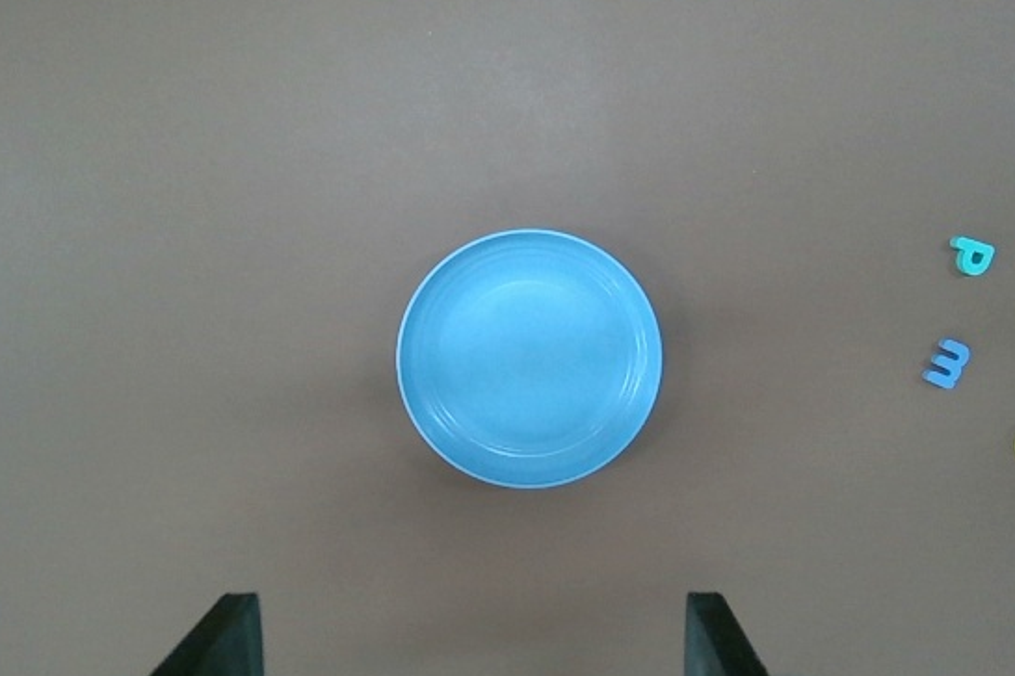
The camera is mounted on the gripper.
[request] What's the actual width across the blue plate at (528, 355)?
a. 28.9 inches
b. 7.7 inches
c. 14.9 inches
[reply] b. 7.7 inches
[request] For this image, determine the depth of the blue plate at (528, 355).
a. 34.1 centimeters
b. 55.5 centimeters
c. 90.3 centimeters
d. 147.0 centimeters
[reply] b. 55.5 centimeters
